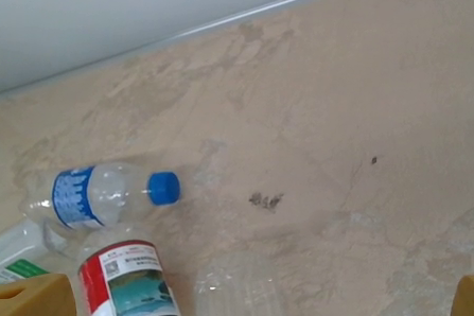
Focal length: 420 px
<question>To centre the blue-labelled bottle at (99, 195), which direction would be counterproductive to pan, right or left?
1. left
2. right</question>
<answer>2</answer>
<question>To come at the blue-labelled bottle at (99, 195) from its side facing away from the gripper, should you approach it from its right or left, in the camera's view?
1. left
2. right</question>
<answer>1</answer>
<question>If this photo were flipped horizontally, would the red-labelled bottle at (129, 301) appear on the right or left side of the gripper?
1. left
2. right</question>
<answer>2</answer>
